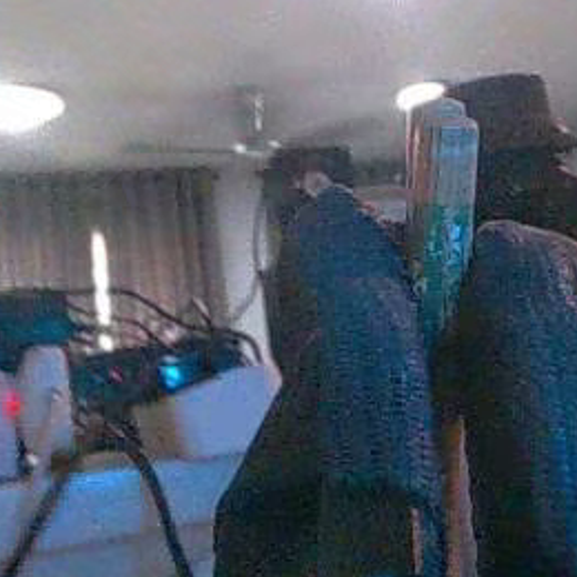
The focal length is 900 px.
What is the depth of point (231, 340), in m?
0.530
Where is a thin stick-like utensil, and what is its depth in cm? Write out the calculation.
Position in the image: (442, 191)
Opposite edges: (442, 98), (442, 331)
Size in pixels = 331 - 98 = 233 px
Actual size: about 2.3 cm
Depth = focal length * actual size / size in pixels = 900 * 2.3 / 233 = 8.9 cm
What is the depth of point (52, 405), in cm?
48.4
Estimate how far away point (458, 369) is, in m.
0.087
